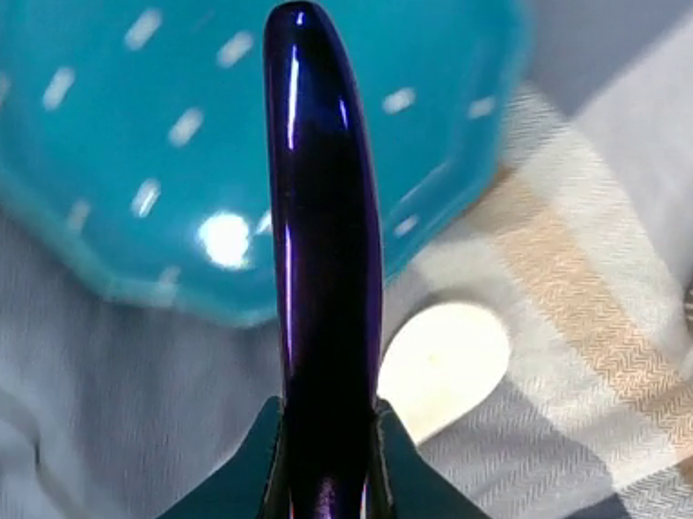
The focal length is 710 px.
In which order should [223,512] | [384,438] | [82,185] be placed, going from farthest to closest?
[82,185] → [384,438] → [223,512]

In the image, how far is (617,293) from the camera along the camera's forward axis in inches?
10.91

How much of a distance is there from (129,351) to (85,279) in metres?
0.031

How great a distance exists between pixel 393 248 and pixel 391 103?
53 millimetres

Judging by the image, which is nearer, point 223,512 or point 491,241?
point 223,512

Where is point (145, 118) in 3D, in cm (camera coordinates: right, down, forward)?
(-7.2, -5.0, 25.7)

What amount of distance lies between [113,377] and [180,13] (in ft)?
0.438

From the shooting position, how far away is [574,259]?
0.274m

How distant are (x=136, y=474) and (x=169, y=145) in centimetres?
12.4

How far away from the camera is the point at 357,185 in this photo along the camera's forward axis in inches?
4.21

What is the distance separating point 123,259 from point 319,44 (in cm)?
17.8

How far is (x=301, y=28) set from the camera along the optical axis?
0.100 meters

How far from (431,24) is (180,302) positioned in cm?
13.7

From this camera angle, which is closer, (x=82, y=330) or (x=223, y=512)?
(x=223, y=512)

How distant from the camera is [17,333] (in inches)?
10.13

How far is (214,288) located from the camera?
0.262 metres

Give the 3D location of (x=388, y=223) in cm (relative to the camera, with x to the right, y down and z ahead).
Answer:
(1.5, -1.3, 26.3)

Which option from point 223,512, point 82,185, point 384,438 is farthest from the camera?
point 82,185

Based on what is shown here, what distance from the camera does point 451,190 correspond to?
0.262m

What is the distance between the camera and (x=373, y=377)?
0.118 m

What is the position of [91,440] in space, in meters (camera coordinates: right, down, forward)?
(-0.097, 0.068, 0.262)

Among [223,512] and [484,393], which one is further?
[484,393]

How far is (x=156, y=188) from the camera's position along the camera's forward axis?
0.258 metres
